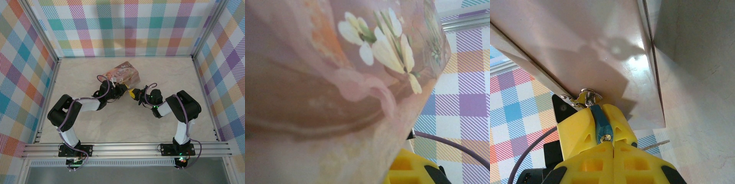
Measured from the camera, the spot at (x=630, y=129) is 0.12 meters away.
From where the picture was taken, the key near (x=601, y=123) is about 0.10 meters away.
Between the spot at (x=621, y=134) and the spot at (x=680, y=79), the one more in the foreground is the spot at (x=621, y=134).
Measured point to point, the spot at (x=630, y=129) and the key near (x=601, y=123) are 0.03 meters apart.
